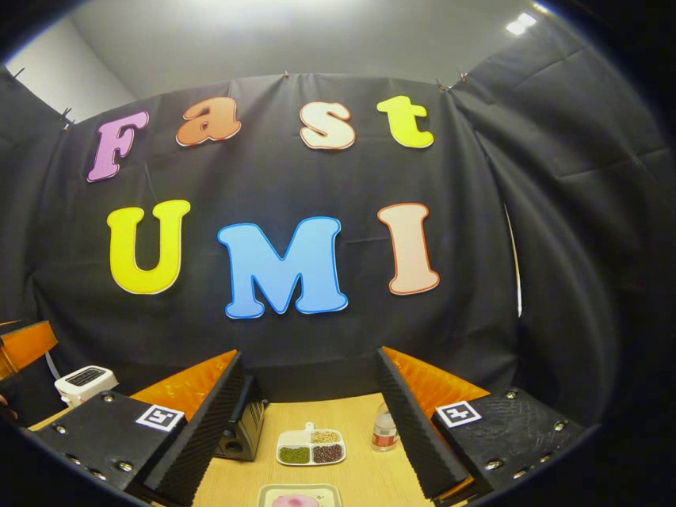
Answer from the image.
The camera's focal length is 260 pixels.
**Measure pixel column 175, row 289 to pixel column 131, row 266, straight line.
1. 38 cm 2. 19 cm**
2

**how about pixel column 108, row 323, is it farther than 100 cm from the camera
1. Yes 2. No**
2

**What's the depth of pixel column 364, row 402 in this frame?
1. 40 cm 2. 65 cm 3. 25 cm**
2

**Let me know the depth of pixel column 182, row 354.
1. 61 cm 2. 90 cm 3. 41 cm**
1

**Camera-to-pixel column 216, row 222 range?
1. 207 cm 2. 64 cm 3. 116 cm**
2

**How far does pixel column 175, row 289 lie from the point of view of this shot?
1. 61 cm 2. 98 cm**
1

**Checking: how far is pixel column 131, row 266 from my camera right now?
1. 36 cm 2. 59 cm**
2

